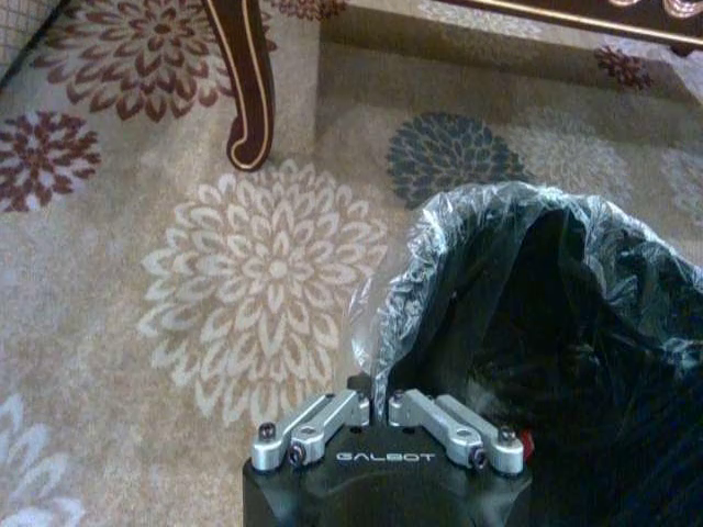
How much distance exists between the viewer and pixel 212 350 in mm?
546

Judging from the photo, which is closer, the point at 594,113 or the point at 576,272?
the point at 576,272

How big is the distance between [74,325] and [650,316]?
683 millimetres

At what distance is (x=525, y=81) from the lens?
1073 mm

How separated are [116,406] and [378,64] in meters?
0.854

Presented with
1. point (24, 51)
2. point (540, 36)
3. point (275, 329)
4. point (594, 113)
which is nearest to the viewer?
point (275, 329)

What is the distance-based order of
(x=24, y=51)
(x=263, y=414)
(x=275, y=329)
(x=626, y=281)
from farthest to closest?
(x=24, y=51) → (x=275, y=329) → (x=263, y=414) → (x=626, y=281)

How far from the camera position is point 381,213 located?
733mm

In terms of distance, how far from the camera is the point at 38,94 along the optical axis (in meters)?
0.738

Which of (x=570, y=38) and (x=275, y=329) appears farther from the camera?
(x=570, y=38)

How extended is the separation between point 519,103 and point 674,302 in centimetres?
92.6

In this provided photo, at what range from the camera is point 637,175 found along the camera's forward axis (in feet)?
3.069

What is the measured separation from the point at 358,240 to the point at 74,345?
1.540 feet

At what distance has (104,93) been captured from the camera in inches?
30.35

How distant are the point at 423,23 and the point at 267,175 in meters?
0.723

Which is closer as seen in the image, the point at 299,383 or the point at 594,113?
the point at 299,383

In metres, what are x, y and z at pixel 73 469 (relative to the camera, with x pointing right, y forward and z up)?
(-0.360, 0.448, -0.195)

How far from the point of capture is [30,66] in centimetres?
77.2

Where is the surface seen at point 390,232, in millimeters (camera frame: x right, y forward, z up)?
(68, 712, 49)

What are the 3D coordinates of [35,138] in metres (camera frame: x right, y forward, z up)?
(-0.620, 0.684, 0.181)

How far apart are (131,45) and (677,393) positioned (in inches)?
42.79

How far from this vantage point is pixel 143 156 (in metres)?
0.706

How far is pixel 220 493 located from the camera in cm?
46.0
